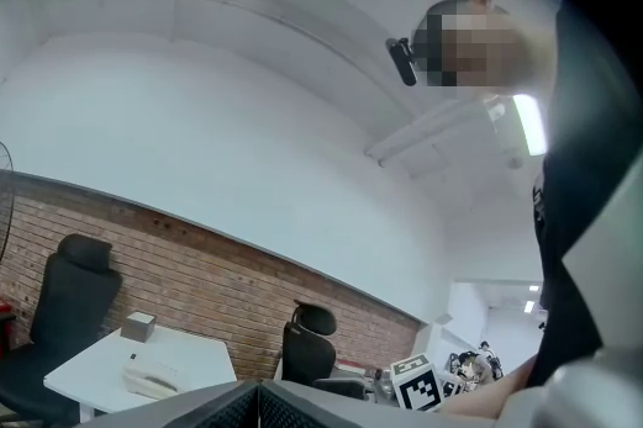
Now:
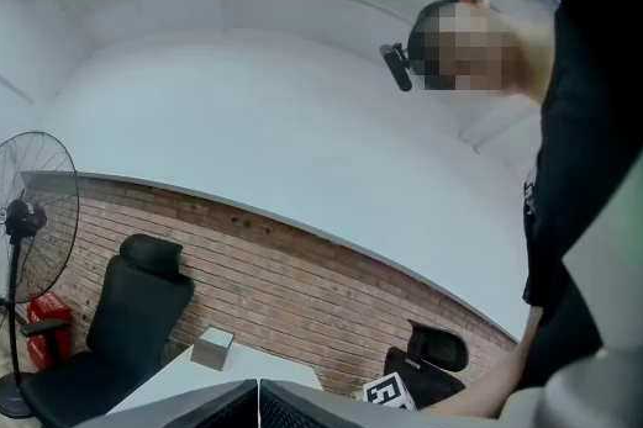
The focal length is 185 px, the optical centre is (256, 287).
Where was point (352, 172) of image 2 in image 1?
[254, 185]
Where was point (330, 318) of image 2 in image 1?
[236, 302]
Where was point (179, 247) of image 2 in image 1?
[109, 245]
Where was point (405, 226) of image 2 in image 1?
[296, 228]
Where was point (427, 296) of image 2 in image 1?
[321, 283]
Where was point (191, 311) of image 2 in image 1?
[121, 301]
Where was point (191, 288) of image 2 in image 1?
[120, 280]
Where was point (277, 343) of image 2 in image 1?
[194, 324]
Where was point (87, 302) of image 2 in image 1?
[25, 299]
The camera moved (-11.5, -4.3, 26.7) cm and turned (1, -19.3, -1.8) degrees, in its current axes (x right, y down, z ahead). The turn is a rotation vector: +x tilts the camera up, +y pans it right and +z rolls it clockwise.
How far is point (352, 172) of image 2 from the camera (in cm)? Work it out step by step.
In image 1: (254, 185)
Lens distortion: too large to triangulate
Estimated depth ≈ 81.6 cm
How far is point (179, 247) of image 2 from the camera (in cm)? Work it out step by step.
In image 1: (109, 245)
Lens distortion: too large to triangulate
Estimated depth ≈ 87.4 cm
